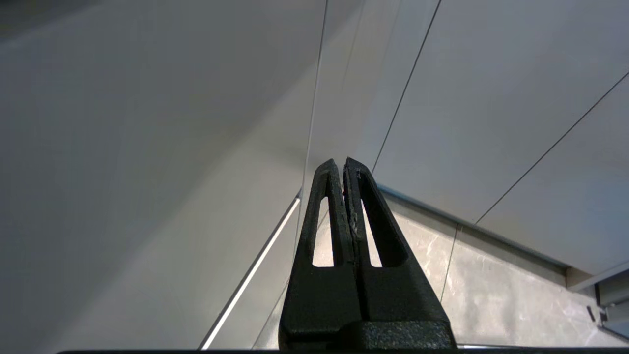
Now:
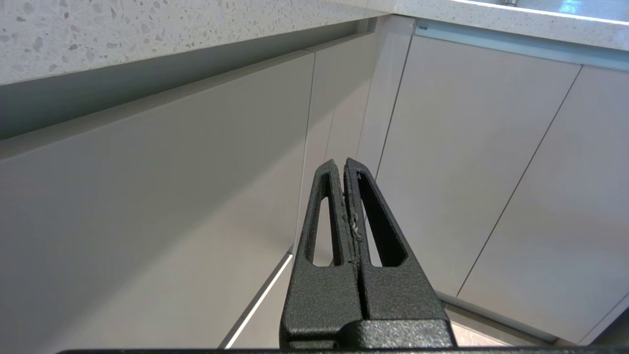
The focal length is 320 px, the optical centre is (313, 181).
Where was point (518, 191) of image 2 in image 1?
[583, 119]
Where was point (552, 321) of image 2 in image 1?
[573, 252]
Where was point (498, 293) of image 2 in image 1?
[522, 224]
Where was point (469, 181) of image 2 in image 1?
[521, 103]
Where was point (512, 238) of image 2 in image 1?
[557, 171]
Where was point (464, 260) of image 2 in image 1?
[492, 189]
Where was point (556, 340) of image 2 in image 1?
[568, 268]
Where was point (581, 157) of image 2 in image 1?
out of view
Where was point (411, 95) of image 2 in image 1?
out of view
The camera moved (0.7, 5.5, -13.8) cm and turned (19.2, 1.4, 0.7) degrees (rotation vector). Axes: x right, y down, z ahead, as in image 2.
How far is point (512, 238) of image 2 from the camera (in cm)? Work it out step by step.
Match in image 1: (557, 171)
Lens distortion: small
Corrected for the turn = (557, 171) rotated by (-19.2, -1.4, -0.7) degrees = (556, 277)
Parallax in x = 556 − 512 = 44 px
Pixels from centre = 556 − 313 = 243 px
Depth = (focal length × move right − pixels from centre × move ahead) / parallax = (320 × 0.7 − 243 × (-13.8)) / 44 = (224 − (-3353.4)) / 44 = 3577.4 / 44 = 81.3 cm
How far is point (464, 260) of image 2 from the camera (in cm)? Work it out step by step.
Match in image 1: (492, 189)
Lens distortion: small
Corrected for the turn = (492, 189) rotated by (-19.2, -1.4, -0.7) degrees = (494, 298)
Parallax in y = 298 − 260 = 38 px
Pixels from centre = 298 − 181 = 117 px
Depth = (focal length × move down − pixels from centre × move ahead) / parallax = (320 × 5.5 − 117 × (-13.8)) / 38 = (1760 − (-1614.6)) / 38 = 3374.6 / 38 = 88.8 cm
